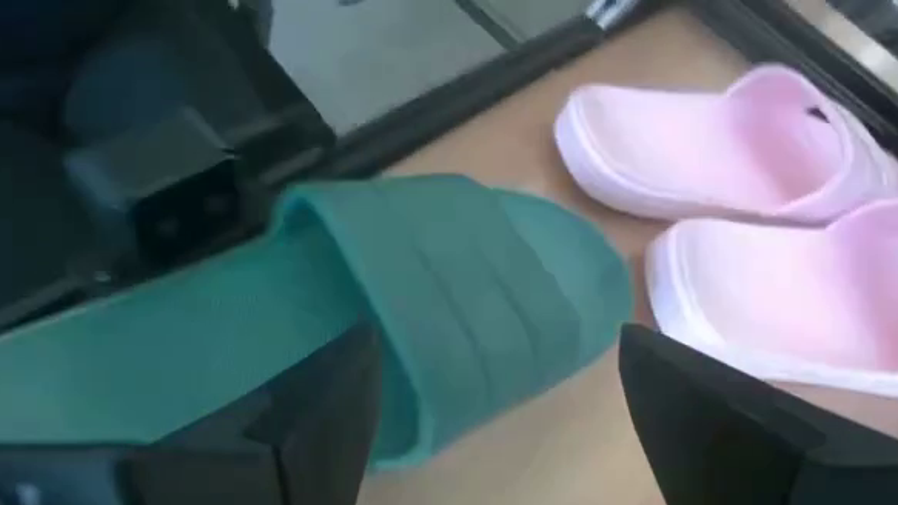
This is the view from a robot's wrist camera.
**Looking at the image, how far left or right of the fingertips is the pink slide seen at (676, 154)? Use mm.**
115 mm to the right

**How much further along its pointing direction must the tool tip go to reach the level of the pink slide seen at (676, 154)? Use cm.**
19.2 cm

